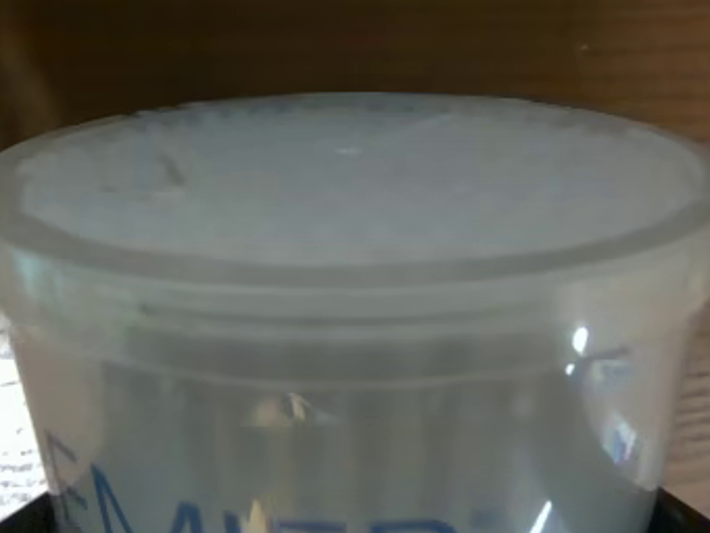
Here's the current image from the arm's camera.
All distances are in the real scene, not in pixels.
Query: I'm wondering how far pixel column 241, row 82 is from pixel column 393, row 40.
Result: Roughly 1.1 inches
Query: Give me the depth of pixel column 427, row 38.
Result: Roughly 4.6 inches
Query: For this image, determine the depth of pixel column 270, row 84.
Result: Roughly 4.4 inches
Query: Camera distance of pixel column 285, row 88?
Result: Roughly 4.5 inches
